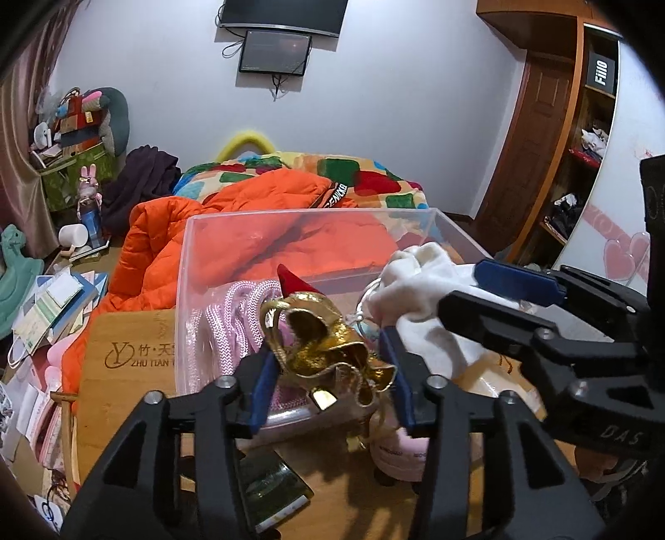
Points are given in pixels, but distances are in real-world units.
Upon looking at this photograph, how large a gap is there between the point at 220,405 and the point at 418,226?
0.26m

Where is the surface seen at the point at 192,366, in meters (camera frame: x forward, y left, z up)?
(0.098, 0.065, -0.045)

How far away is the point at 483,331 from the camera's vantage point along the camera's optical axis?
0.08 meters

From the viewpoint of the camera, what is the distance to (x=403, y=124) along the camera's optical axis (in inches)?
64.47

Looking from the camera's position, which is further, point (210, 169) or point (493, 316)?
point (210, 169)

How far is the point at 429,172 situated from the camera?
6.492ft

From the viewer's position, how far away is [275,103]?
1.35 metres

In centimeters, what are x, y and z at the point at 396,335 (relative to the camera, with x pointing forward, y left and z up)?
(10.6, -2.8, -2.9)

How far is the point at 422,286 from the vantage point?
0.415 ft

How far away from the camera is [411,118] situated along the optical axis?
161.2 cm

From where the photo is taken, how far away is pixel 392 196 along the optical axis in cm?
77.2

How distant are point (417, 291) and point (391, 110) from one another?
1.87m

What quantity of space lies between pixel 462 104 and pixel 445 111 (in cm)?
19.7

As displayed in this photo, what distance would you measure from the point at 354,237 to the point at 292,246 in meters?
0.06

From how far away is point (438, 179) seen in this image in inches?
80.45

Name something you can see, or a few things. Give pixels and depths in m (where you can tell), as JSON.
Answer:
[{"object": "dark phone", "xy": [270, 490]}, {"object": "clear plastic bin", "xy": [233, 233]}, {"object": "wooden table", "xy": [125, 374], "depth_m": 0.134}, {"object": "pink rope", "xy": [233, 324]}, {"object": "white bag", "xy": [416, 291], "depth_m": 0.128}]

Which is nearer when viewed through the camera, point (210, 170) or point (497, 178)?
point (210, 170)

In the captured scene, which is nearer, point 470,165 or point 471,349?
point 471,349
